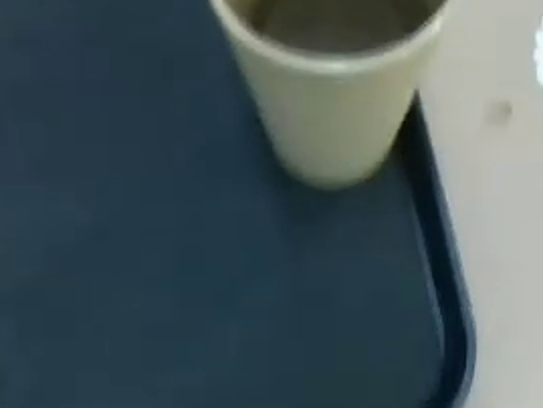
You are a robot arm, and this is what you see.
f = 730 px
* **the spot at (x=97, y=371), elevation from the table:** 0 millimeters
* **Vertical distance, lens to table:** 359 millimeters
